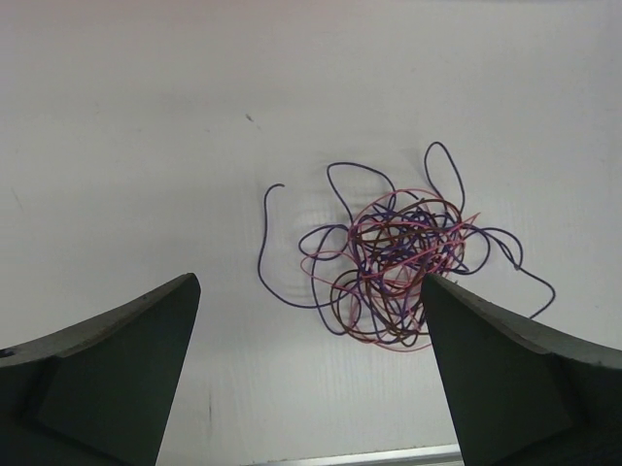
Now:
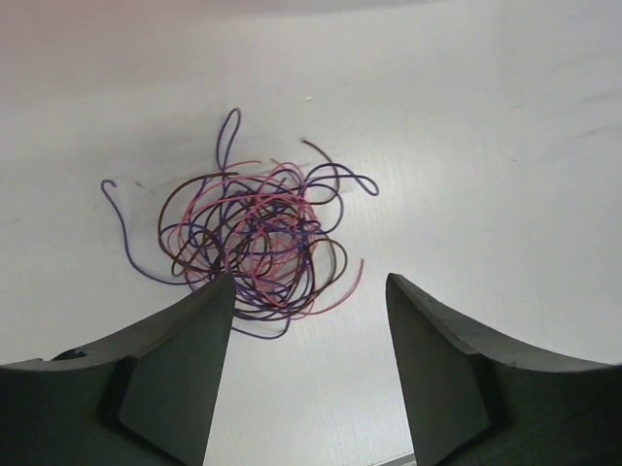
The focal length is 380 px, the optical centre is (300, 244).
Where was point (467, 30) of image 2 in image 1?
[565, 29]
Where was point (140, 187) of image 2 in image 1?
[249, 120]
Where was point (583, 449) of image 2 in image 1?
on the gripper
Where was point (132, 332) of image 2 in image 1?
on the gripper
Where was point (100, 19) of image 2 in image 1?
out of view
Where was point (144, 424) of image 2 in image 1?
on the gripper
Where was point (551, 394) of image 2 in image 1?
on the gripper
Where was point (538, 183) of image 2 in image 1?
out of view
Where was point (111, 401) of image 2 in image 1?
on the gripper
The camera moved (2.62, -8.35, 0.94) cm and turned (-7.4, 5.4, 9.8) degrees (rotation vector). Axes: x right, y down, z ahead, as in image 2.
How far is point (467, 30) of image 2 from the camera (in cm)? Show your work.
Match in image 1: (565, 29)
Lens distortion: too large to triangulate
Depth by eye ≈ 27.7 cm
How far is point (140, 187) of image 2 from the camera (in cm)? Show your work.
Match in image 1: (249, 120)
Lens distortion: small
Without the rotation = (249, 120) rotated by (7.4, -5.4, -9.8) degrees = (182, 75)
Disparity in y = 75 - 187 = -112 px
Pixels from centre = 75 - 244 = -169 px
Depth = (focal length * move down - pixels from centre * move ahead) / disparity = (380 * (-8.35) - (-169) * 0.94) / (-112) = (-3173 - (-158.86)) / (-112) = -3014.14 / (-112) = 26.9 cm
